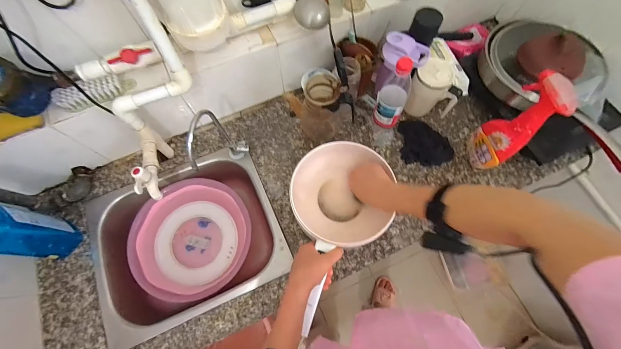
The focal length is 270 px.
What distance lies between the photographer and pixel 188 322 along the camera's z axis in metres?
0.580

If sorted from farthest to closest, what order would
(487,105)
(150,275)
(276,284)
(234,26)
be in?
(487,105) → (150,275) → (276,284) → (234,26)

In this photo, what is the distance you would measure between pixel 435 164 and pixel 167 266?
74.5 centimetres

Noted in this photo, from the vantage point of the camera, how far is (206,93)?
0.672m

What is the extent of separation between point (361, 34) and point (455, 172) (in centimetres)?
44.6

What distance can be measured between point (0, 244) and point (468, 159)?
1.045 meters

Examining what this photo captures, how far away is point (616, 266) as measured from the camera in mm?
195

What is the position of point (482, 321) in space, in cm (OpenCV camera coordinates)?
(76.3, 65.5, 119.2)

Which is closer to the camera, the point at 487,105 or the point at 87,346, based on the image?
the point at 87,346

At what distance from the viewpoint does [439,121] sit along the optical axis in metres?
0.755

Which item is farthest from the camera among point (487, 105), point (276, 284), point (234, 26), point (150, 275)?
point (487, 105)

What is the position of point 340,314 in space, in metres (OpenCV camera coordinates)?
(0.149, 0.690, 1.317)

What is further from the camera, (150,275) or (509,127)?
(150,275)

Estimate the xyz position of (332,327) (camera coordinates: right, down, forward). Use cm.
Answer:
(10.5, 73.2, 128.3)

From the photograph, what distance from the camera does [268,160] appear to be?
0.712 m

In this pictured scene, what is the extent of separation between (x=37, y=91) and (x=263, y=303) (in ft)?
1.966

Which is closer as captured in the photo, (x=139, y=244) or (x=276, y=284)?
(x=276, y=284)

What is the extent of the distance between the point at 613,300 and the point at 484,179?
1.913 feet

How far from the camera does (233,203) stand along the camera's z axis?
0.743 metres

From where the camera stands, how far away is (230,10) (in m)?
0.587

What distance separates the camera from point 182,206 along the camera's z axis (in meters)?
0.732

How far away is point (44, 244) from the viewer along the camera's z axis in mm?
578

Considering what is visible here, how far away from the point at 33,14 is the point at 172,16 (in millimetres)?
240
